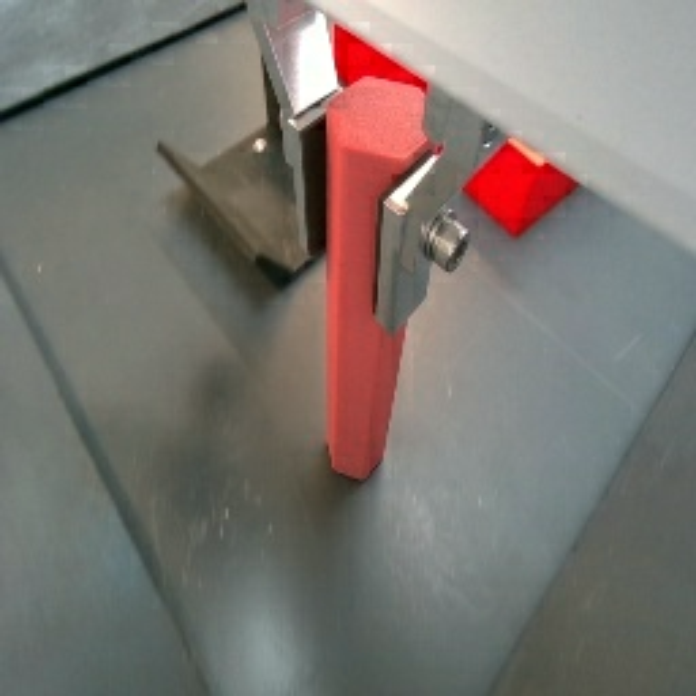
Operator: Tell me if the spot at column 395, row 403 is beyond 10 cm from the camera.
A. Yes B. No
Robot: A.
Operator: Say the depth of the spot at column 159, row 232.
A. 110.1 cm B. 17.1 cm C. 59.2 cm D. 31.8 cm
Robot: D.
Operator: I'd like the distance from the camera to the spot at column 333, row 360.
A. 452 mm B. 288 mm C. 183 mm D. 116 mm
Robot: C.
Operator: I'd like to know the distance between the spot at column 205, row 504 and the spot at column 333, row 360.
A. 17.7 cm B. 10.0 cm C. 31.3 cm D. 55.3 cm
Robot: B.
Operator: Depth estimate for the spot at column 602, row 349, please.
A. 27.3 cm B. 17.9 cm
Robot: A.
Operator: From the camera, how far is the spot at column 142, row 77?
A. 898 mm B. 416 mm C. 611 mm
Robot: B.
